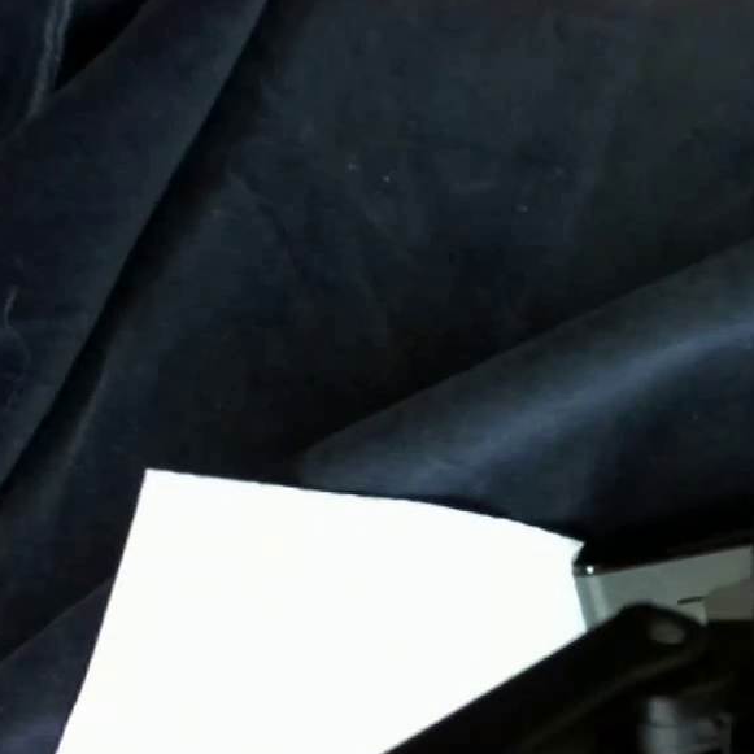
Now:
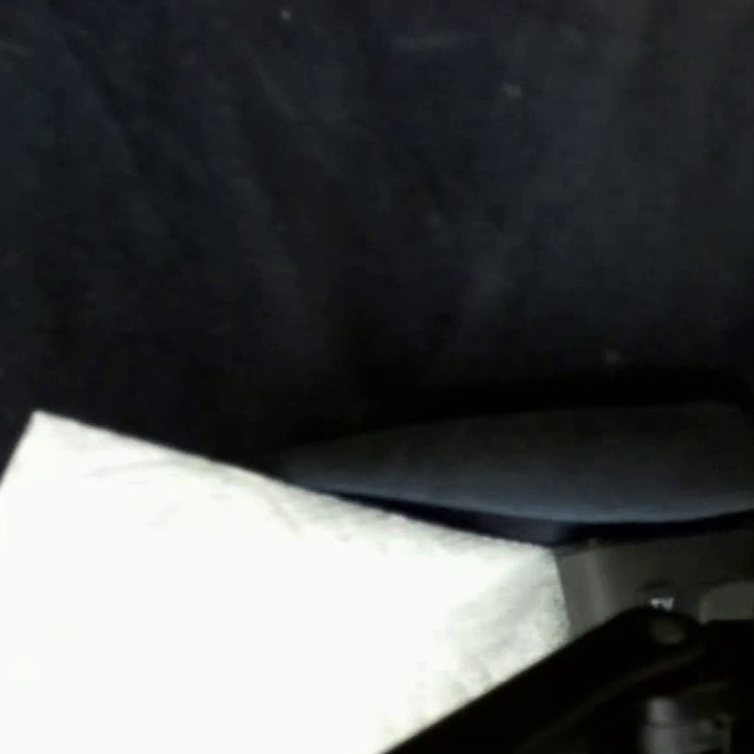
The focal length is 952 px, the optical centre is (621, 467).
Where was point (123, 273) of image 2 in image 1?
[293, 338]
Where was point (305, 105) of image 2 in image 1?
[397, 230]
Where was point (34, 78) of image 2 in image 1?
[239, 228]
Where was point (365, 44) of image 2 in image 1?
[431, 191]
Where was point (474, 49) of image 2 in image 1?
[497, 188]
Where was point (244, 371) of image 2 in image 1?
[366, 394]
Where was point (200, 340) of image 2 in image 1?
[339, 377]
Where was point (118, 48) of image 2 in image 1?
[287, 206]
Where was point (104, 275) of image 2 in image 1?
[282, 341]
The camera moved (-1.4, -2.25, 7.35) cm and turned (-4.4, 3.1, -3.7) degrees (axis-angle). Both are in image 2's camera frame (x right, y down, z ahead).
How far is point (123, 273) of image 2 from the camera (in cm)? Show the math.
In image 1: (293, 338)
Lens distortion: small
With the camera's turn undone = (293, 338) rotated by (4.4, -3.1, 3.7) degrees = (241, 236)
Parallax in x = 241 - 123 = 118 px
Pixels from centre = 241 - 621 = -380 px
Depth = (focal length * move right - pixels from centre * move ahead) / parallax = (952 * (-1.4) - (-380) * 7.35) / 118 = (-1332.8 - (-2793)) / 118 = 1460.2 / 118 = 12.4 cm
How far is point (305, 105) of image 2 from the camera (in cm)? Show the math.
In image 1: (397, 230)
Lens distortion: small
With the camera's turn undone = (397, 230) rotated by (4.4, -3.1, 3.7) degrees = (355, 130)
Parallax in x = 355 - 305 = 50 px
Pixels from centre = 355 - 621 = -266 px
Depth = (focal length * move right - pixels from centre * move ahead) / parallax = (952 * (-1.4) - (-266) * 7.35) / 50 = (-1332.8 - (-1955.1)) / 50 = 622.3 / 50 = 12.4 cm
